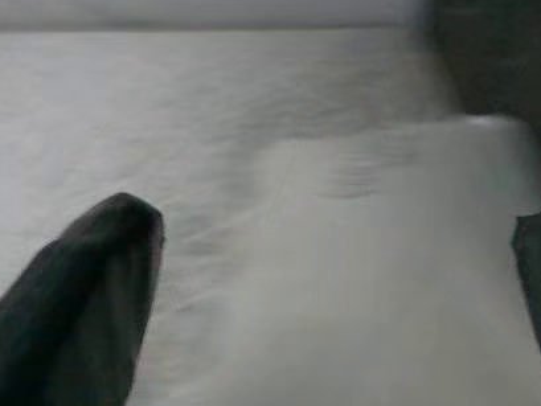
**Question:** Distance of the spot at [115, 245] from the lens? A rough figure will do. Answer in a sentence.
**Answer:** The range from the camera to the spot at [115, 245] is 0.08 metres.

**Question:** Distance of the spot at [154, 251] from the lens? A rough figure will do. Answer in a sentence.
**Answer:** The range from the camera to the spot at [154, 251] is 0.10 metres.

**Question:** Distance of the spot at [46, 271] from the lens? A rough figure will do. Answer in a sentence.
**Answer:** The range from the camera to the spot at [46, 271] is 0.07 metres.

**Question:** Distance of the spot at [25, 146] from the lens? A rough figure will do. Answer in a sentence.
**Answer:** The range from the camera to the spot at [25, 146] is 0.88 metres.

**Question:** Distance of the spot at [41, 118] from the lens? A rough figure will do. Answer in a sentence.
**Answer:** The range from the camera to the spot at [41, 118] is 0.96 metres.

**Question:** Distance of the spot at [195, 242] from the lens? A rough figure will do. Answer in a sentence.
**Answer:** The range from the camera to the spot at [195, 242] is 0.69 metres.

